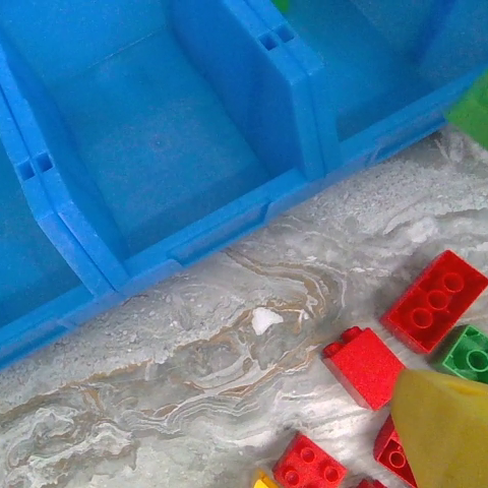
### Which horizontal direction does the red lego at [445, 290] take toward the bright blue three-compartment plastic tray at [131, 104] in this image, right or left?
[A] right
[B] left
[B] left

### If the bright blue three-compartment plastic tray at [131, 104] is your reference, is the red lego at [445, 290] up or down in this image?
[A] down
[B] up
[A] down

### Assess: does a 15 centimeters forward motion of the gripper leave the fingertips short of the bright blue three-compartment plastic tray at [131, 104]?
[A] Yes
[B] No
[A] Yes

